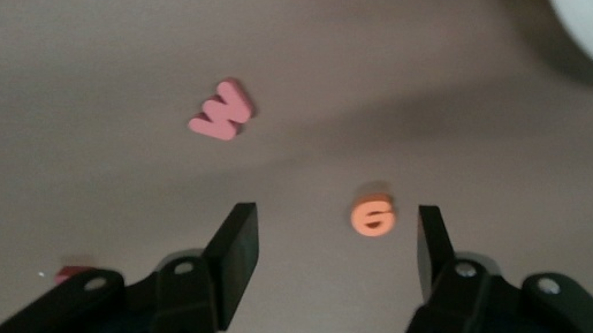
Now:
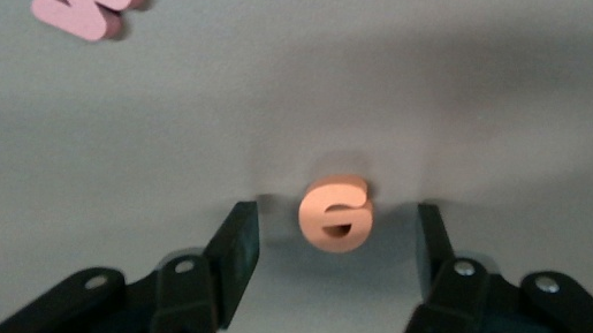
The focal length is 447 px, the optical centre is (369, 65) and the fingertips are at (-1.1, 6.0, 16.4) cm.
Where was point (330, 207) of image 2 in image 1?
[369, 213]
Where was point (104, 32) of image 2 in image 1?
[233, 135]
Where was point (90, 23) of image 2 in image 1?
[225, 131]
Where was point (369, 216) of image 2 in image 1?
[392, 215]
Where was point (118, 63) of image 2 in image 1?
[240, 149]
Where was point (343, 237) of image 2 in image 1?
[378, 228]
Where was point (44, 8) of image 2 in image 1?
[196, 125]
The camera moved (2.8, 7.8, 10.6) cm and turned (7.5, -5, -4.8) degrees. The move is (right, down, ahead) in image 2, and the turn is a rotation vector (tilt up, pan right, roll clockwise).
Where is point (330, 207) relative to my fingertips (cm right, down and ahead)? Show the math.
In image 1: (369, 213)
Lens distortion: small
With the camera's turn undone = (369, 213) rotated by (-7.5, 5, 4.8) degrees = (394, 283)
Disparity in y = 283 - 207 = 76 px
Pixels from centre = 283 - 65 = 218 px
Depth = (focal length × move down - pixels from centre × move ahead) / disparity = (447 × 7.8 - 218 × 10.6) / 76 = (3486.6 - 2310.8) / 76 = 1175.8 / 76 = 15.5 cm
Right of the camera = (x - centre x) × depth / focal length = (330 - 369) × 15.5 / 447 = -1.4 cm
Down from the camera = (y - centre y) × depth / focal length = (207 - 65) × 15.5 / 447 = 4.9 cm
From the fingertips = (right, down, depth) - fingertips = (-1.4, 4.9, 15.5) - (-1.1, 6.0, 16.4) = (-0.3, -1.1, -0.9) cm
Between the fingers? maybe
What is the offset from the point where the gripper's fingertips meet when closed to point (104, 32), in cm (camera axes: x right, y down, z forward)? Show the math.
In image 1: (233, 135)
Lens distortion: small
With the camera's turn undone = (233, 135) rotated by (-7.5, 5, 4.8) degrees = (264, 184)
Disparity in x = 264 - 104 = 160 px
Pixels from centre = 264 - 369 = -105 px
Depth = (focal length × move right - pixels from centre × move ahead) / disparity = (447 × 2.8 - (-105) × 10.6) / 160 = (1251.6 - (-1113)) / 160 = 2364.6 / 160 = 14.8 cm
Right of the camera = (x - centre x) × depth / focal length = (104 - 369) × 14.8 / 447 = -8.8 cm
Down from the camera = (y - centre y) × depth / focal length = (32 - 65) × 14.8 / 447 = -1.1 cm
From the fingertips = (right, down, depth) - fingertips = (-8.8, -1.1, 14.8) - (-1.1, 6.0, 16.4) = (-7.7, -7.1, -1.6) cm
Between the fingers? no
